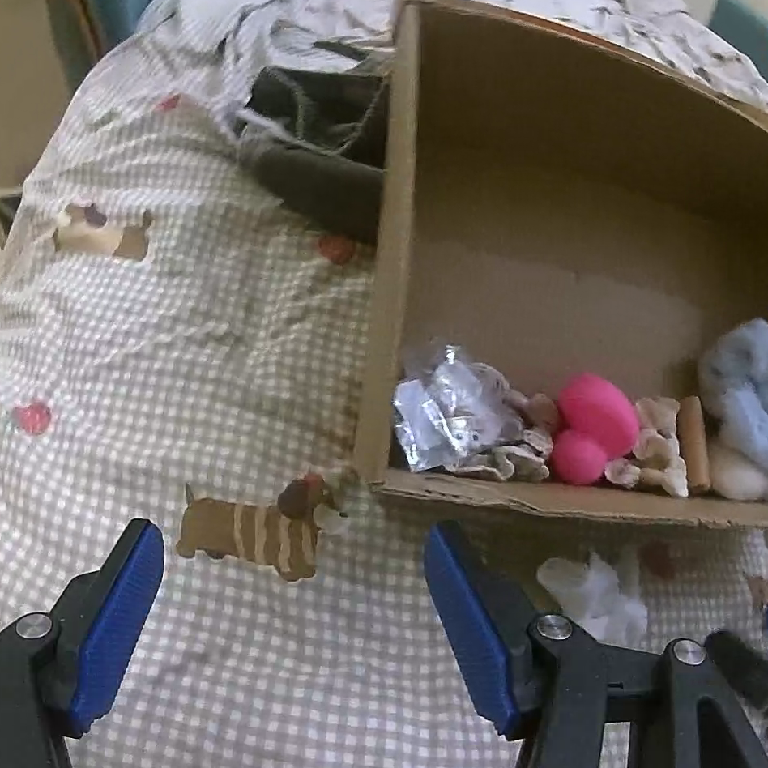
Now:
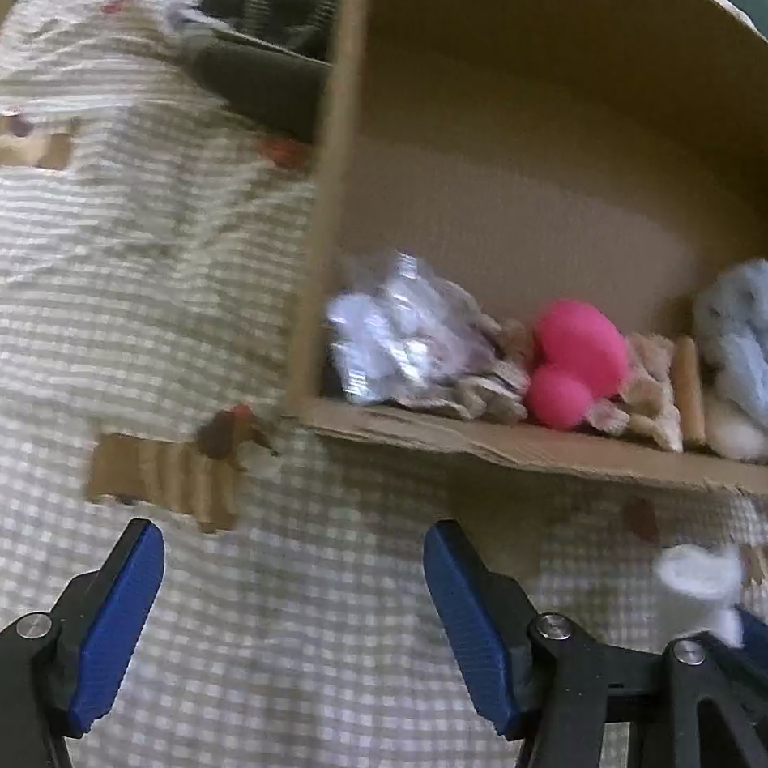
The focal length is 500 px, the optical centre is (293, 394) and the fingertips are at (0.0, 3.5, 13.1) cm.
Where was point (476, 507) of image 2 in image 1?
[514, 558]
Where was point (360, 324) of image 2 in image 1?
[413, 405]
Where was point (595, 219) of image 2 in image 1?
[610, 296]
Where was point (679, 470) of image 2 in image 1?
[686, 511]
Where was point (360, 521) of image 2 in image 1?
[415, 569]
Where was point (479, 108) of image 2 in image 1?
[506, 205]
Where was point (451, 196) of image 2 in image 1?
[484, 287]
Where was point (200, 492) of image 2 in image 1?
[282, 547]
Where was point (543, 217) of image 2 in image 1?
[563, 300]
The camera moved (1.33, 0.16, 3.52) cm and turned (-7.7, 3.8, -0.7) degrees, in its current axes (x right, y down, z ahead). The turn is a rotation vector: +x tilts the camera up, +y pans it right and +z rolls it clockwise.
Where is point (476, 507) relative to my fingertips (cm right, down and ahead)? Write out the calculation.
Same point in image 1: (514, 558)
Lens distortion: too large to triangulate
Depth by eye: about 18.0 cm
Right of the camera: about 7.0 cm
Down from the camera: about 4.3 cm
From the fingertips = (right, down, depth) - fingertips = (7.0, 4.3, 18.0) - (0.0, 3.5, 13.1) = (7.0, 0.8, 4.9) cm
Would the fingertips close on that exact spot? no
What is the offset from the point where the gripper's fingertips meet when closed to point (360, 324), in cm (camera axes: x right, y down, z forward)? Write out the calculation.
Same point in image 1: (413, 405)
Lens distortion: too large to triangulate
Depth by eye: about 16.2 cm
Right of the camera = (x - centre x) * depth / focal length = (360 - 293) * 16.2 / 500 = 2.2 cm
Down from the camera = (y - centre y) * depth / focal length = (324 - 394) * 16.2 / 500 = -2.3 cm
From the fingertips = (right, down, depth) - fingertips = (2.2, -2.3, 16.2) - (0.0, 3.5, 13.1) = (2.2, -5.8, 3.1) cm
Would the fingertips close on that exact spot? no
